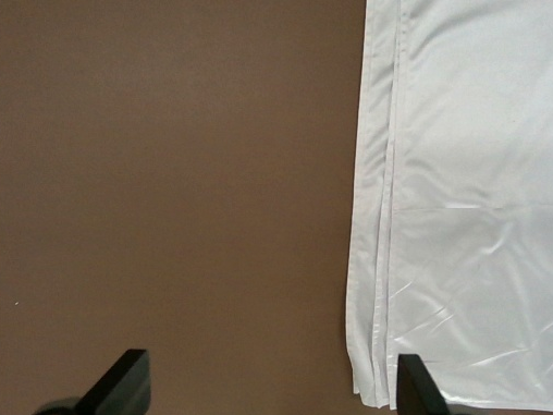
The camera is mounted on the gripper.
- Find the distance between point x=2, y=231 and point x=502, y=185.
(A) 21.1 centimeters
(B) 32.0 centimeters
(C) 48.6 centimeters
(D) 73.8 centimeters
- D
- How far off is point x=21, y=239 from whoever took this picture?
(A) 43.7 centimeters
(B) 29.2 centimeters
(C) 19.5 centimeters
(D) 65.5 centimeters
- D
- Please determine how far apart point x=21, y=239 and point x=311, y=239 are.
(A) 24.1 centimeters
(B) 43.9 centimeters
- B
- depth from camera for point x=223, y=359
(A) 143.2 centimeters
(B) 15.0 centimeters
(C) 31.9 centimeters
(D) 67.6 centimeters
- D
- How far apart, point to point, are point x=223, y=359 and point x=532, y=284?
(A) 96.7 centimeters
(B) 49.0 centimeters
(C) 24.8 centimeters
- B
- What's the z-distance of point x=532, y=284 from the camera?
(A) 60.5 centimeters
(B) 102.8 centimeters
- A
- what depth is point x=502, y=185 at
(A) 57.5 centimeters
(B) 12.5 centimeters
(C) 26.8 centimeters
(D) 5.8 centimeters
- A
